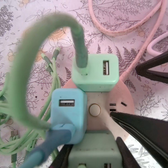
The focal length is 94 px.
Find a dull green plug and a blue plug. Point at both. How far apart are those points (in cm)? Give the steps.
Dull green plug: at (94, 153), depth ~ 6.8 cm
Blue plug: at (68, 110), depth ~ 7.8 cm
Offset in the image plane ~ 3.5 cm
Depth offset = 7.8 - 6.8 = 1.0 cm
Distance = sqrt(offset in the image plane**2 + depth offset**2) = sqrt(3.5**2 + 1.0**2) = 3.6 cm
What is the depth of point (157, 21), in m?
0.163
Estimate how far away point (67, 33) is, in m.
0.162
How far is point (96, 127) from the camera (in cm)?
11.5
